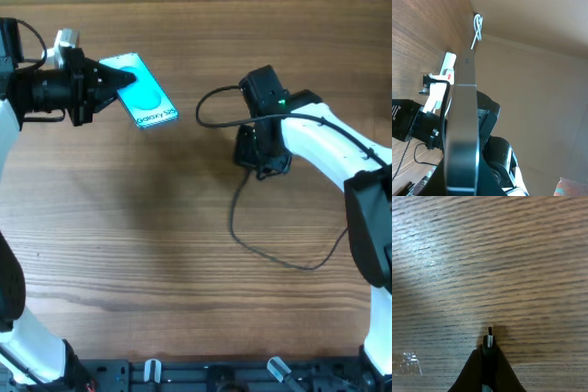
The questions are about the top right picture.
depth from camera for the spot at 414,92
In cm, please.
45.9 cm.
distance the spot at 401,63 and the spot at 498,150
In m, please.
0.270 m.
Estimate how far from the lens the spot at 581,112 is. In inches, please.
37.7 in.
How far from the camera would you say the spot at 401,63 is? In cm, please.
36.2 cm.
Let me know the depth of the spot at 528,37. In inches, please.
34.1 in.
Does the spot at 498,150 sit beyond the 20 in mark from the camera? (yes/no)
No.
